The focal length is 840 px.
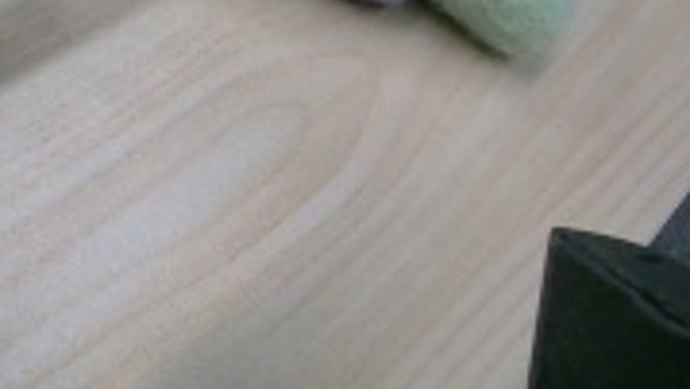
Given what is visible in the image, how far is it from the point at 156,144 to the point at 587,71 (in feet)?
0.344

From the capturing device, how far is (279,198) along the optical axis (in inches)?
5.75

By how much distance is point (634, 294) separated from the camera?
0.273 ft

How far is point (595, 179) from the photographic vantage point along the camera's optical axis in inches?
7.19

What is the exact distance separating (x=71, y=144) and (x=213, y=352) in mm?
42

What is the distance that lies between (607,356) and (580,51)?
0.129m

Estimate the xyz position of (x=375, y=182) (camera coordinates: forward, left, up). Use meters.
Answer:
(0.157, -0.005, 0.002)

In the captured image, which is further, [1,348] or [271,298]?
[271,298]

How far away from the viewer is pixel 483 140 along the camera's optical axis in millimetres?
175

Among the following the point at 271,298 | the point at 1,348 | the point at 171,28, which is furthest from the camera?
the point at 171,28

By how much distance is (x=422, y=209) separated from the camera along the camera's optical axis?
159 mm

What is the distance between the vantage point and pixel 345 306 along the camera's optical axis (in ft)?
0.461

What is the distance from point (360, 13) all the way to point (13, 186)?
0.280 ft

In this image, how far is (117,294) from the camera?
12.3 cm

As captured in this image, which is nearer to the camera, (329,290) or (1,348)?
(1,348)

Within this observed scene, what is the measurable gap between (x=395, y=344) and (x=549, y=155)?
0.197 feet

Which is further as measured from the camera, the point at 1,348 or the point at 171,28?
the point at 171,28

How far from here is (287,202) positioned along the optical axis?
0.479 ft

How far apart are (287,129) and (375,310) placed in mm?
37

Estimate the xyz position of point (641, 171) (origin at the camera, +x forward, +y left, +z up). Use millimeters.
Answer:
(190, -59, 5)

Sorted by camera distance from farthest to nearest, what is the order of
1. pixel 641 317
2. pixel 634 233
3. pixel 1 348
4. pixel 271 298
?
pixel 634 233 > pixel 271 298 > pixel 1 348 > pixel 641 317

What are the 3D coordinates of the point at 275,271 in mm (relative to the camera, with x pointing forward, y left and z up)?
(138, 12, -13)

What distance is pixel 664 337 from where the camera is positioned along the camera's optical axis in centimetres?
7.9
